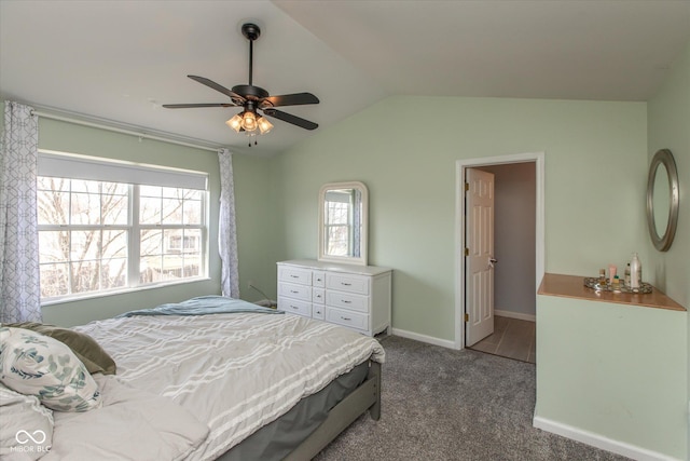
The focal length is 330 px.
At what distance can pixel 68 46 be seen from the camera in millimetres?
2277

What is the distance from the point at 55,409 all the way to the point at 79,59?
8.03 ft

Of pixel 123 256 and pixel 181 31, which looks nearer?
pixel 181 31

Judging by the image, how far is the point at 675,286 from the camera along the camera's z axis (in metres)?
1.92

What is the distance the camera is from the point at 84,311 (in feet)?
10.8

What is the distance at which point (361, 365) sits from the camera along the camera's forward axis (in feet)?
6.81

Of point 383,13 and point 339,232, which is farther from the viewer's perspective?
point 339,232

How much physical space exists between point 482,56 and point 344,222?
247 centimetres

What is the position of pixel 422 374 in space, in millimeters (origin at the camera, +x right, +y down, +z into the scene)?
(678, 1262, 2865)

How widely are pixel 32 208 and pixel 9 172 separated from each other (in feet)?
1.10

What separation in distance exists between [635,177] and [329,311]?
3082 millimetres

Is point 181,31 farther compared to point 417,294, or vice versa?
point 417,294

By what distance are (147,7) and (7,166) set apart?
76.8 inches

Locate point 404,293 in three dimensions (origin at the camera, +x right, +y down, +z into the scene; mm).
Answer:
(697, 728, 3791)

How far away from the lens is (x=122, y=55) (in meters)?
2.43

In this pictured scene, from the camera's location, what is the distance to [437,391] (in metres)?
2.58

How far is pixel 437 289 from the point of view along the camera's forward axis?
3562mm

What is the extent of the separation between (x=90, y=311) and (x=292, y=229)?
8.30 ft

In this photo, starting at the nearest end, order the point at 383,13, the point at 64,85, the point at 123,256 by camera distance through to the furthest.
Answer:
the point at 383,13 < the point at 64,85 < the point at 123,256

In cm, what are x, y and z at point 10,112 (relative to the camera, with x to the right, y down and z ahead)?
(-281, -99, 273)

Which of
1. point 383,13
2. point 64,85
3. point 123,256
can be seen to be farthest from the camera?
point 123,256

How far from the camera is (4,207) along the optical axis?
2.72m

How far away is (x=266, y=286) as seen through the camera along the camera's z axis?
512 cm
